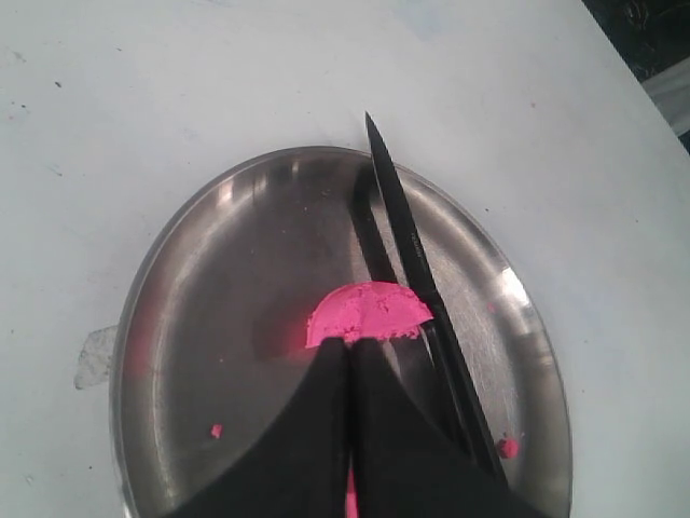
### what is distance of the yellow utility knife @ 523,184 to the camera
can't see any yellow utility knife

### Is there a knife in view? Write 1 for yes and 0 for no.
1

